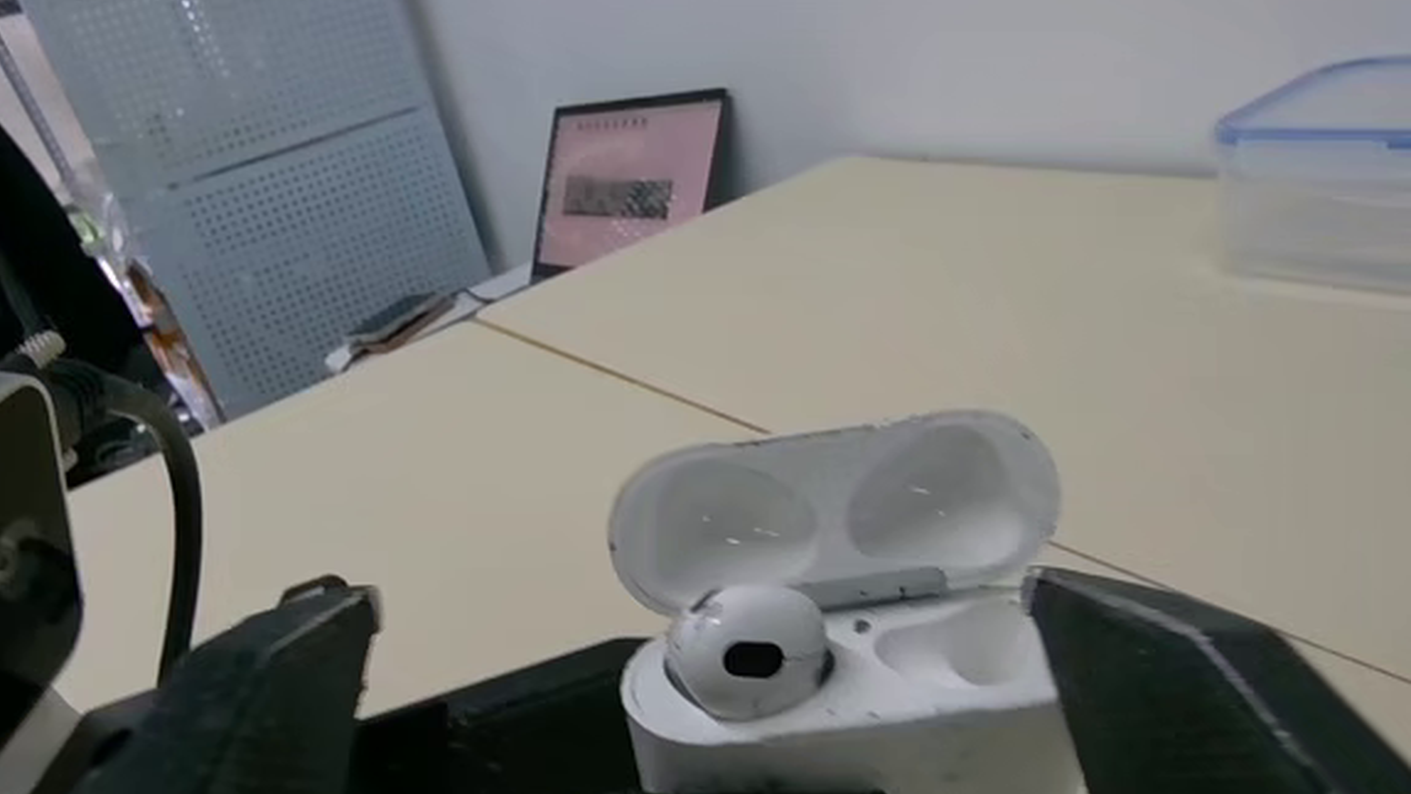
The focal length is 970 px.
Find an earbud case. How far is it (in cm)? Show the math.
Position in the image: (910, 524)
Edges: (828, 433), (855, 791)
Size in pixels = √((855 - 828)² + (791 - 433)²) = 359 px
Actual size ≈ 3.9 cm
Depth = focal length × actual size / size in pixels = 970 × 3.9 / 359 = 10.5 cm
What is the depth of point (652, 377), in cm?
56.0
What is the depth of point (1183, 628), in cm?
7.5
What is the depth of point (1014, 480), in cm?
10.8
